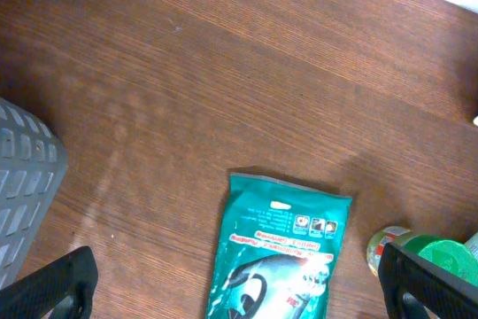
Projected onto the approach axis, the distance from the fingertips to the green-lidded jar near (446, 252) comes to 12.4 centimetres.
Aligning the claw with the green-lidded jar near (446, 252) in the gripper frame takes 18.7 centimetres to the right and 11.6 centimetres down.
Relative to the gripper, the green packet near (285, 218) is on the right.
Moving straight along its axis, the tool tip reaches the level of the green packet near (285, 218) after 18.2 centimetres.
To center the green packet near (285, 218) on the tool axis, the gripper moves 5.0 centimetres to the right and 12.2 centimetres down.
